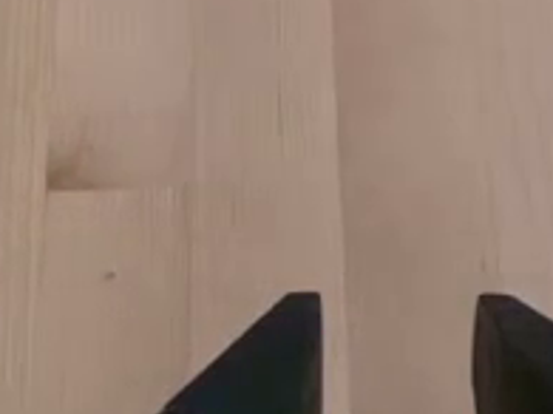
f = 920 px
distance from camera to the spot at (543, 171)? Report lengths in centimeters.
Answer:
28.5 centimeters
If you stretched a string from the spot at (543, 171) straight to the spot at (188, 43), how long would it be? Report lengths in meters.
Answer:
0.124 meters
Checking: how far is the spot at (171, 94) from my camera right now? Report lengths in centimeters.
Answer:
30.5 centimeters
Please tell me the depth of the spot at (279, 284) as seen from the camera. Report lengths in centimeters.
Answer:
28.1 centimeters
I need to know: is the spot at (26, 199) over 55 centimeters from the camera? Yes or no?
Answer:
no
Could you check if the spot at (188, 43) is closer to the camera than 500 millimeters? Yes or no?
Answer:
yes
